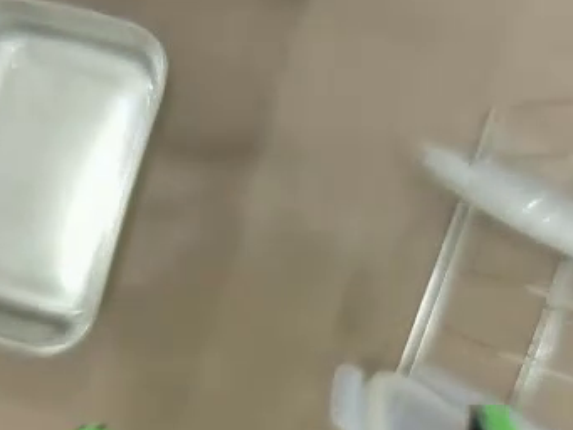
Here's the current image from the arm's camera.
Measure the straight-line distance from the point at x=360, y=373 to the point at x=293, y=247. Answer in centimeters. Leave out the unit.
9.2
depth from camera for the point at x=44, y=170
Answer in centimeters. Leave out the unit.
35.4
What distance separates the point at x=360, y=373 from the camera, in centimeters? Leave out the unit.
38.1
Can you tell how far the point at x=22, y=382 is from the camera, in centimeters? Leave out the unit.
35.3
